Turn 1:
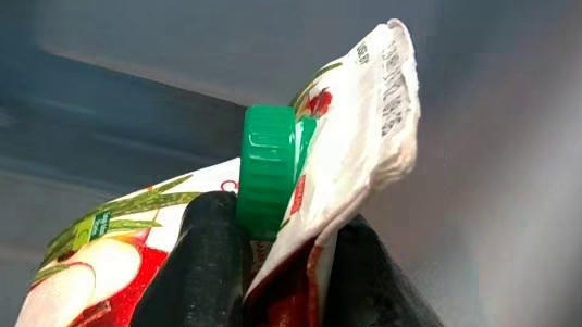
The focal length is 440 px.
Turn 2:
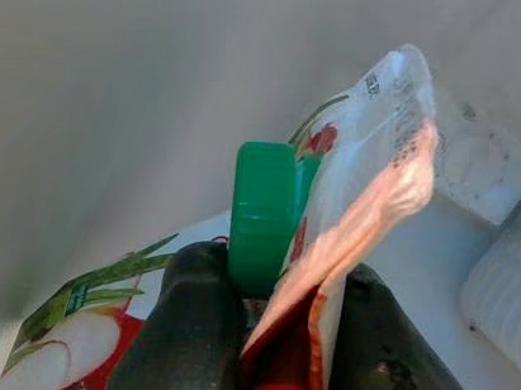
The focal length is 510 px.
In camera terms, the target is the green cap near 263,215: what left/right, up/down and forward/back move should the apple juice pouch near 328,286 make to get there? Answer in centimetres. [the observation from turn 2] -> left 0.7, up 0.9, forward 1.5
